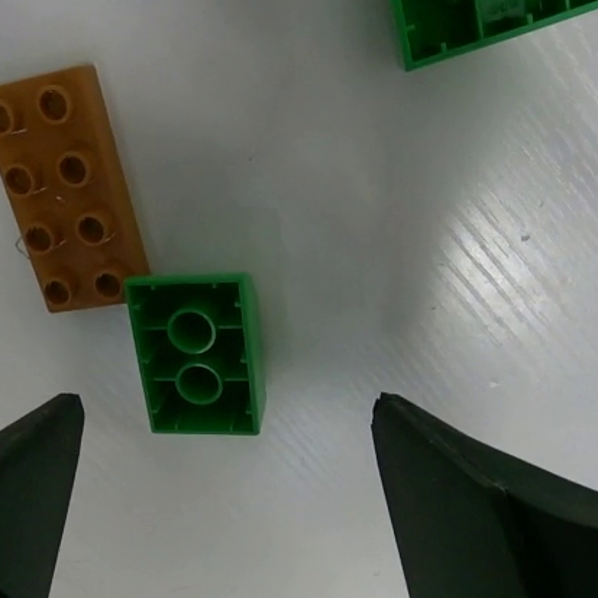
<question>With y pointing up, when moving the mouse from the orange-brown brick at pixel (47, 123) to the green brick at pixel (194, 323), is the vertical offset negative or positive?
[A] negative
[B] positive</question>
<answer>A</answer>
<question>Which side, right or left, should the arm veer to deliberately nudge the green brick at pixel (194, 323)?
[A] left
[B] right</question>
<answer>A</answer>
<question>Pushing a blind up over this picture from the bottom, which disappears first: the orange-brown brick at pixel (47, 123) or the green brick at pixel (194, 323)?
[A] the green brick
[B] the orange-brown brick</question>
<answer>A</answer>
